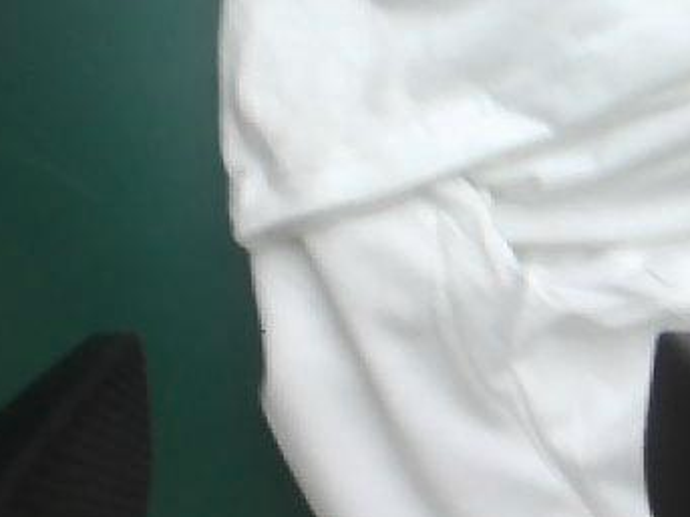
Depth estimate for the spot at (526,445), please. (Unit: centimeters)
30.2 cm

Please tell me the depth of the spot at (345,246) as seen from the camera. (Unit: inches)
12.2 in

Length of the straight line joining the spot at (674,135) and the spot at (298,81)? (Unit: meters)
0.121 m

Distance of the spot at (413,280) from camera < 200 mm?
no

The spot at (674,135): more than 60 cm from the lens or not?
no

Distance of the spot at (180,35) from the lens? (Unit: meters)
0.347 m

